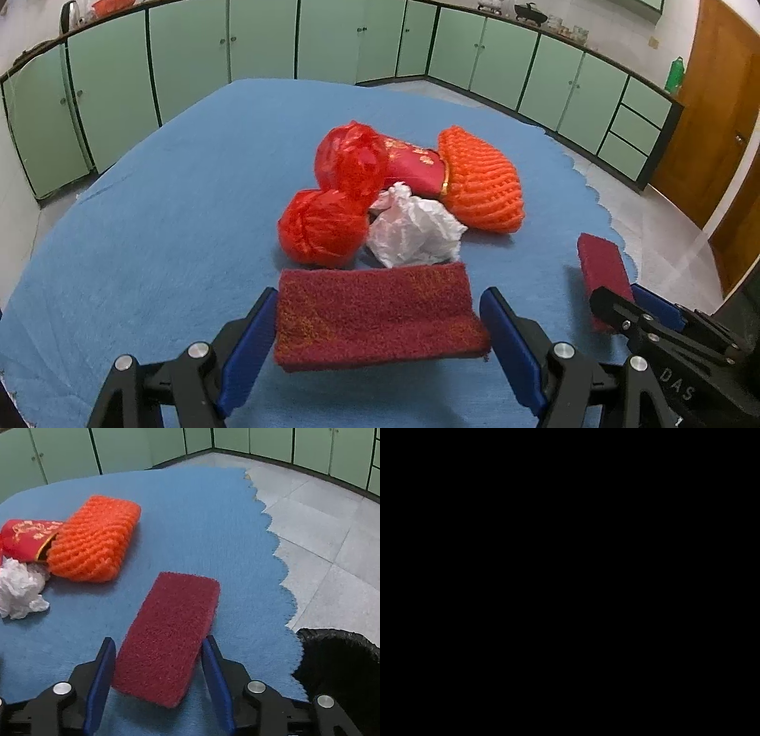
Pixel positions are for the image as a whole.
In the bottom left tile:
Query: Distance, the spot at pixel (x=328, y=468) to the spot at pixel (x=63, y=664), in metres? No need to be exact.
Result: 2.24 metres or so.
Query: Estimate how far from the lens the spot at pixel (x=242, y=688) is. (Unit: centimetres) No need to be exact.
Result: 8 centimetres.
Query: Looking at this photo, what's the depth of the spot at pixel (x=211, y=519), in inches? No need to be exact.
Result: About 10 inches.
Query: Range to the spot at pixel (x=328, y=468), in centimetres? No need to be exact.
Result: Close to 165 centimetres.
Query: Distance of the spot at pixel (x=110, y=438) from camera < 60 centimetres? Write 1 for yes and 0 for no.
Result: 0
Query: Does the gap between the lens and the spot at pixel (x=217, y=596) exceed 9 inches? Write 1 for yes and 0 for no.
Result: 0
